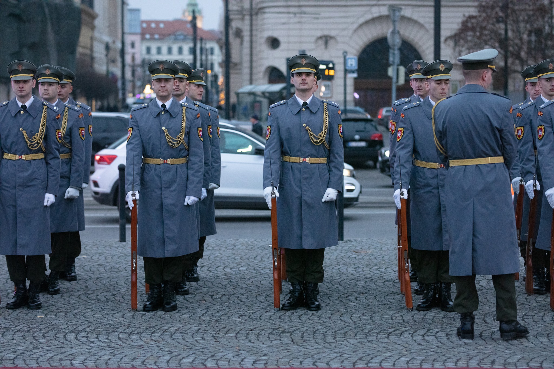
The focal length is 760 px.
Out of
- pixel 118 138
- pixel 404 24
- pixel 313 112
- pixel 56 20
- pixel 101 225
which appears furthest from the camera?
pixel 404 24

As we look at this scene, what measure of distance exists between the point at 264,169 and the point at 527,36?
96.8 feet

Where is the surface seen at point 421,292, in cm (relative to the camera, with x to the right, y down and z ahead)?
(133, 100, 705)

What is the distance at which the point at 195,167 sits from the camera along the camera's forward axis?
6.58m

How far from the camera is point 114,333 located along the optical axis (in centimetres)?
575

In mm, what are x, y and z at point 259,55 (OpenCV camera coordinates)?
(-1267, -9126, 53844)

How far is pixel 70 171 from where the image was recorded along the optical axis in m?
7.41

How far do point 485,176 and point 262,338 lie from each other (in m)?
1.97

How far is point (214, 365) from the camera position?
4918mm

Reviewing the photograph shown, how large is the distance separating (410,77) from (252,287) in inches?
100.0

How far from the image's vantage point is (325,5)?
51.1 metres

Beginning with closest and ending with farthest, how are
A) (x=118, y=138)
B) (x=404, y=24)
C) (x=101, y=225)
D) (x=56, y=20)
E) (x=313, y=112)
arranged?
(x=313, y=112) → (x=101, y=225) → (x=118, y=138) → (x=56, y=20) → (x=404, y=24)

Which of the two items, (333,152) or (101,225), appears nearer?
(333,152)

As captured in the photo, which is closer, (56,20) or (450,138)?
(450,138)

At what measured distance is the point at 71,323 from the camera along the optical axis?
239 inches

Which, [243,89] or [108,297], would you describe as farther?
[243,89]

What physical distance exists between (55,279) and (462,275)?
3.90 meters

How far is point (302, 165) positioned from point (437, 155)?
1150 mm

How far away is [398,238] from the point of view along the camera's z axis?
23.5 ft

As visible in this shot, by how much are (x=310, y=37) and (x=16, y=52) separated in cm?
2514

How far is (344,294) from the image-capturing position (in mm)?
7043

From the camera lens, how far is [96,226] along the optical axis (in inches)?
487

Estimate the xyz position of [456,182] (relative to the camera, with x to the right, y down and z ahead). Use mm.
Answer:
(1284, -17, 5469)
